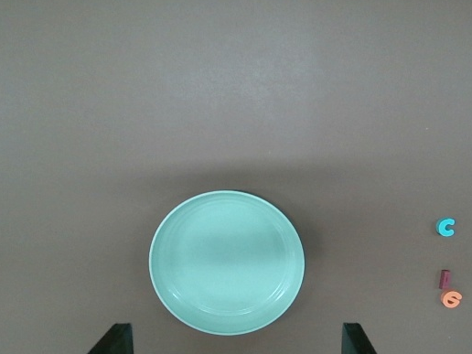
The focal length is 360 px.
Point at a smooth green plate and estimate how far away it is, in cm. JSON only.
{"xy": [228, 257], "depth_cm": 47.0}
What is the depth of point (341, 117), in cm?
44.1
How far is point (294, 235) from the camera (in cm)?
44.6
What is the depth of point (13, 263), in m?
0.471
